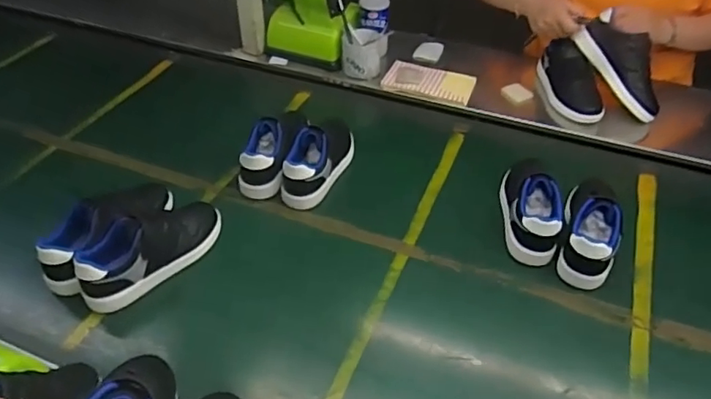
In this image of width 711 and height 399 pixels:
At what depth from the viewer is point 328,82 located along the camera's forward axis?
3.968 feet

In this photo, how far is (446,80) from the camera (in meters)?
1.17

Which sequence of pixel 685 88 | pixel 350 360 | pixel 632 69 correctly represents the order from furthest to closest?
1. pixel 685 88
2. pixel 632 69
3. pixel 350 360

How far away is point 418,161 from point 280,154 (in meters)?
0.31

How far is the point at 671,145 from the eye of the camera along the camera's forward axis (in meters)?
1.35

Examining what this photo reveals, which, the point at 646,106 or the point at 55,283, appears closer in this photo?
the point at 55,283

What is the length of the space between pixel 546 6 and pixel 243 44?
25.61 inches

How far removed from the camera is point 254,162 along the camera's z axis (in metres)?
0.90

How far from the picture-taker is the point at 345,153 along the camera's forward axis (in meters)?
1.00

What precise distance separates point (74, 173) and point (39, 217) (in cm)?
9.4

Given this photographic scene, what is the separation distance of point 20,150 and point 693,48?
1.42 meters

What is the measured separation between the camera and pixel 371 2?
1.18 metres

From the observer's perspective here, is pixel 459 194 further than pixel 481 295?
Yes

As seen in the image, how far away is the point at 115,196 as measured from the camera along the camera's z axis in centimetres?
83.5

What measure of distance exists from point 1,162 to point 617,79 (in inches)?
47.78

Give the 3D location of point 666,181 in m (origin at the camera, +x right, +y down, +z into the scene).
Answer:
(0.773, -0.045, 1.368)

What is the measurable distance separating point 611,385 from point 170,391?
53.1 centimetres

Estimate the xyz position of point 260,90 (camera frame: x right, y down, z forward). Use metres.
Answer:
(-0.219, -0.251, 1.260)

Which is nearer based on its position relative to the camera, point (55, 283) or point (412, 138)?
point (55, 283)

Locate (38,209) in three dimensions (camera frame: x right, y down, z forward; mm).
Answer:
(-529, 16, 917)

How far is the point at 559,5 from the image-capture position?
1067mm

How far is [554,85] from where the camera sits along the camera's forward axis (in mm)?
1110

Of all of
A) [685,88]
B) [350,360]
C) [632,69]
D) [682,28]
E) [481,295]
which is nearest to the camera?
[350,360]
